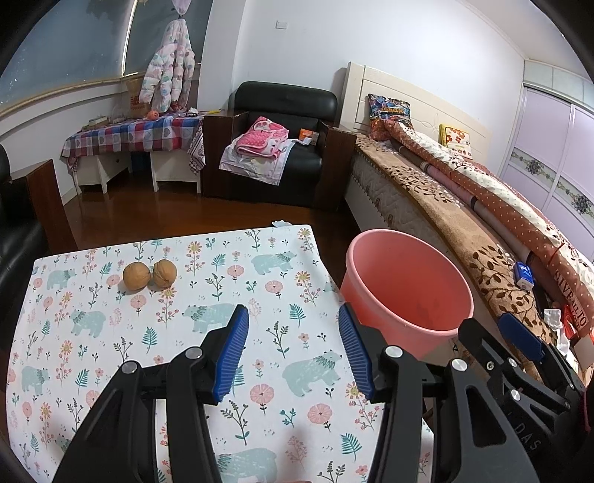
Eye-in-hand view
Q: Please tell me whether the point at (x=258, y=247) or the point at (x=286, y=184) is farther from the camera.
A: The point at (x=286, y=184)
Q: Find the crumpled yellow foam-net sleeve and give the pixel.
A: The camera can't see the crumpled yellow foam-net sleeve from here.
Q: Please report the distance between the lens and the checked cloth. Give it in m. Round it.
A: Approximately 1.1 m
